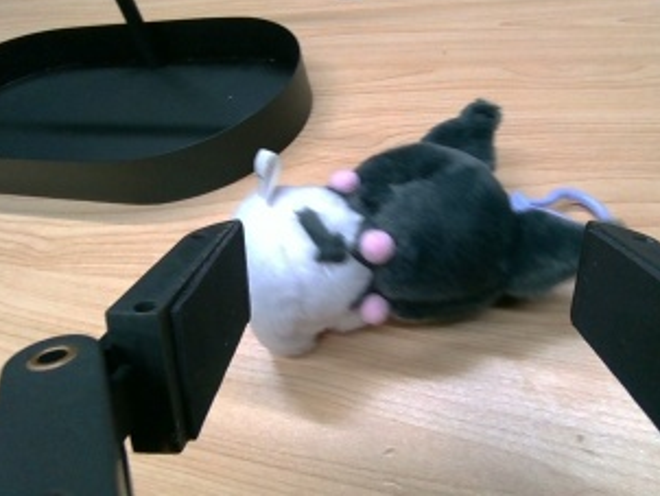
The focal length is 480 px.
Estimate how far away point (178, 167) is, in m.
0.235
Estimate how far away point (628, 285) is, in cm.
8.3
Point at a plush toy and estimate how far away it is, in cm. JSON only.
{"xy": [405, 243], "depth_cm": 15.2}
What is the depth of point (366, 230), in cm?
15.3
